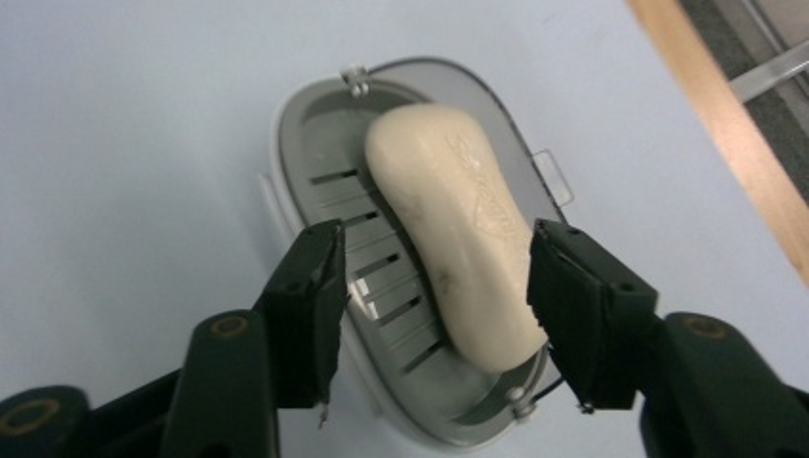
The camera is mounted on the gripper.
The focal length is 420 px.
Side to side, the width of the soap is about 1.5 inches.
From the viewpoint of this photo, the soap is 5.6 inches away.
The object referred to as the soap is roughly 3.8 inches long.
